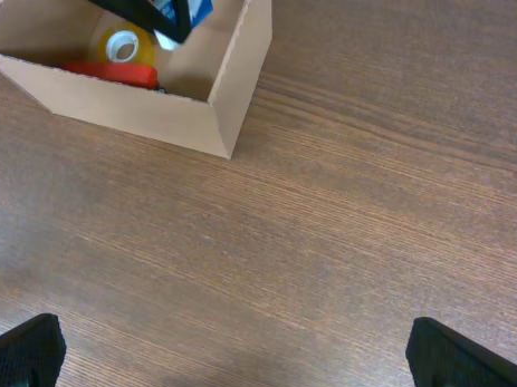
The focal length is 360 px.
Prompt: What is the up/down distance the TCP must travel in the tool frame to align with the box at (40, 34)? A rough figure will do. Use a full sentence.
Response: In the wrist camera image, the vertical offset of the box at (40, 34) from the gripper's pointing line is 73 millimeters up.

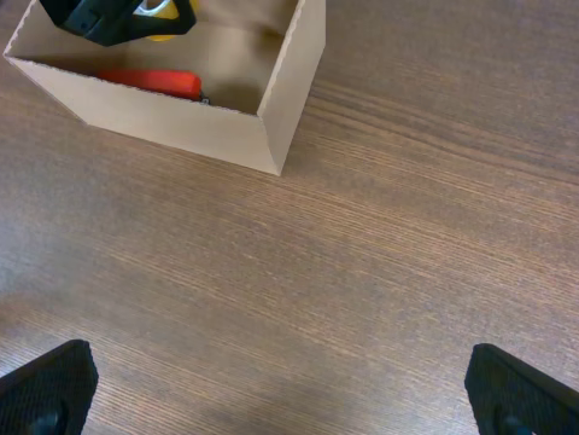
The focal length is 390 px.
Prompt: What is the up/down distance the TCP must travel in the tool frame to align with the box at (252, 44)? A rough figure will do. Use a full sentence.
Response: In the wrist camera image, the vertical offset of the box at (252, 44) from the gripper's pointing line is 66 millimeters up.

